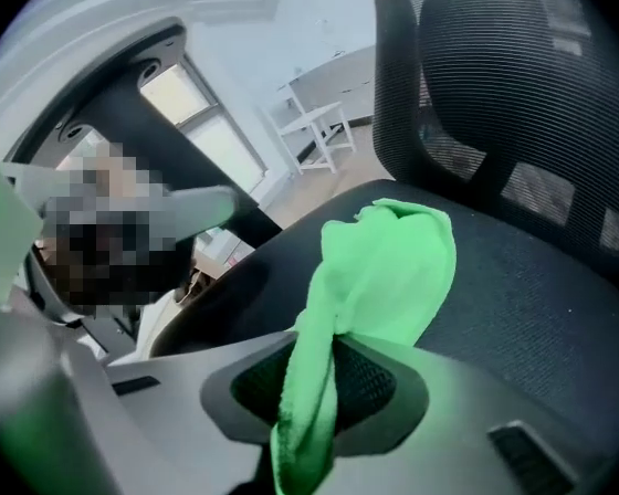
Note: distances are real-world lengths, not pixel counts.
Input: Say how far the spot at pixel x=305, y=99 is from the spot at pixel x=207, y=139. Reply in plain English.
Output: Between the spot at pixel x=305, y=99 and the spot at pixel x=207, y=139, the distance is 104.9 centimetres.
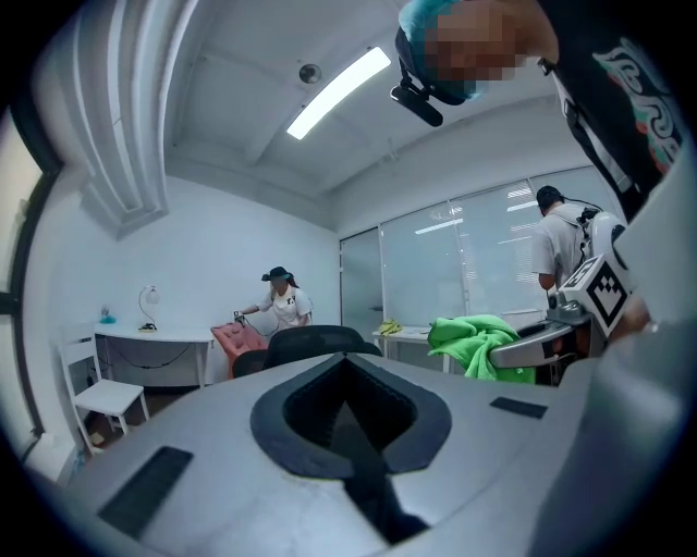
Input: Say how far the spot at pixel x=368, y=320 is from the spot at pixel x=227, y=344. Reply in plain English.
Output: Between the spot at pixel x=368, y=320 and the spot at pixel x=227, y=344, the distance is 202.6 centimetres.
